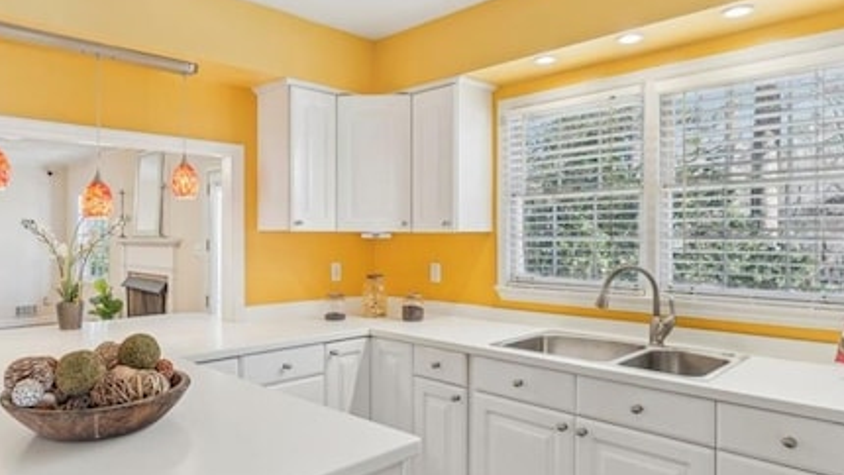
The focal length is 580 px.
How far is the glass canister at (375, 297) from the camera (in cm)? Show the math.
Edge pixels: (374, 273), (374, 317)
True size ≈ 28.2 cm
Apparent size = 317 − 273 = 44 px
Distance = focal length × true size ÷ apparent size = 580 × 28.2 ÷ 44 = 371.7 cm
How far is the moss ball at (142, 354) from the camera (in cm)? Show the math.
Edge pixels: (117, 351), (161, 351)
True size ≈ 10.8 cm
Apparent size = 161 − 117 = 44 px
Distance = focal length × true size ÷ apparent size = 580 × 10.8 ÷ 44 = 142.4 cm
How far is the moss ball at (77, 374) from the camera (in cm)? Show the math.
Edge pixels: (54, 372), (105, 372)
True size ≈ 11.1 cm
Apparent size = 105 − 54 = 51 px
Distance = focal length × true size ÷ apparent size = 580 × 11.1 ÷ 51 = 126.2 cm
